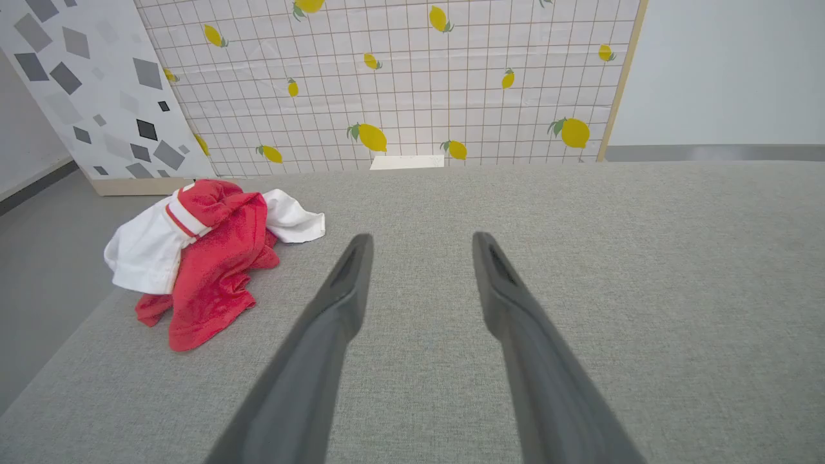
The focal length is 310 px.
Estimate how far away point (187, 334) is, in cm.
23.6
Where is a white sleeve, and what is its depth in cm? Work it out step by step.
Pixel: (296, 224)
Edge pixels: (267, 207), (319, 237)
Size in the image = √((319 − 267)² + (237 − 207)²) = 60 px
Physical size ≈ 5.8 cm
Distance = focal length × physical size / size in the image = 310 × 5.8 / 60 = 30.0 cm
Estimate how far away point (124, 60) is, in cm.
85.1
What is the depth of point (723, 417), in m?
0.174
